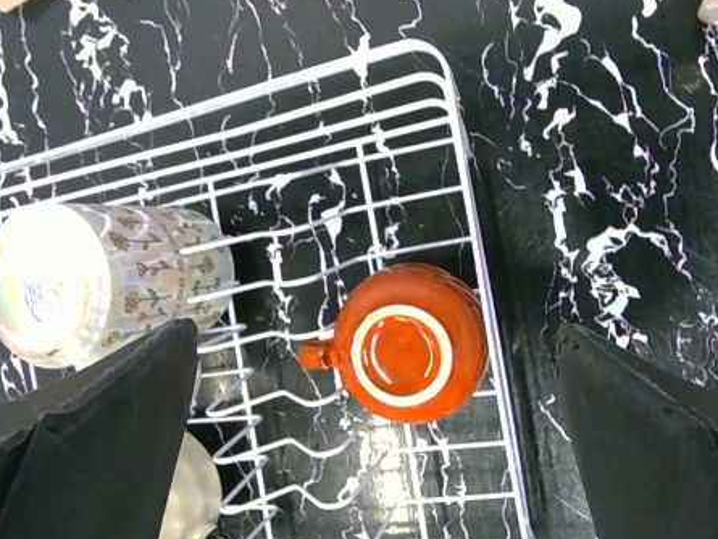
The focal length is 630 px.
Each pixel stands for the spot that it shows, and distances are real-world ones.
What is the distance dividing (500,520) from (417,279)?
0.17 m

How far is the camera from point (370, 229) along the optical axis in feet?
1.36

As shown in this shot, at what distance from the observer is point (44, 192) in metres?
0.52

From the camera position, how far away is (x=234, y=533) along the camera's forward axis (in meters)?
0.46

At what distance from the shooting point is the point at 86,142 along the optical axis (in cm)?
35.9

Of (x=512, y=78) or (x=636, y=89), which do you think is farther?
(x=512, y=78)

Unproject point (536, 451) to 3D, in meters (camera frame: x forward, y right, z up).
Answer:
(0.378, 0.107, -0.109)

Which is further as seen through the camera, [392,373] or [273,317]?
[273,317]

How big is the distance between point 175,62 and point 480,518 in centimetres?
38.2

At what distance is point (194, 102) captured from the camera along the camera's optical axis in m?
0.46

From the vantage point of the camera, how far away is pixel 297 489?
0.43 meters

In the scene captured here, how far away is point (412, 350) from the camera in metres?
0.31

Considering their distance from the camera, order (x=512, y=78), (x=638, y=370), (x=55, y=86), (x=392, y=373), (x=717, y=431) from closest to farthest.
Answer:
(x=717, y=431), (x=638, y=370), (x=392, y=373), (x=512, y=78), (x=55, y=86)

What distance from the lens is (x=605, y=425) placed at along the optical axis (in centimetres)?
11.6

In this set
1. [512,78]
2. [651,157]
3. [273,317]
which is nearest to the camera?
[651,157]

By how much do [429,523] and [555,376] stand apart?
12.5 centimetres

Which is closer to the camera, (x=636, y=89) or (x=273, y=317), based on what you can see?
(x=636, y=89)

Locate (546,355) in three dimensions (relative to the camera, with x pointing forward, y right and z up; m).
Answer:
(0.376, 0.112, -0.052)

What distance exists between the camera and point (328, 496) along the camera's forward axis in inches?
16.89

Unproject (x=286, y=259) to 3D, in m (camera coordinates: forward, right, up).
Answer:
(0.437, -0.050, 0.007)

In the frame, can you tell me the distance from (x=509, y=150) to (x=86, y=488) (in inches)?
13.06

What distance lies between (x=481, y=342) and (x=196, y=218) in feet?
0.73

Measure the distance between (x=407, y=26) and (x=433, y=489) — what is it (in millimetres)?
297
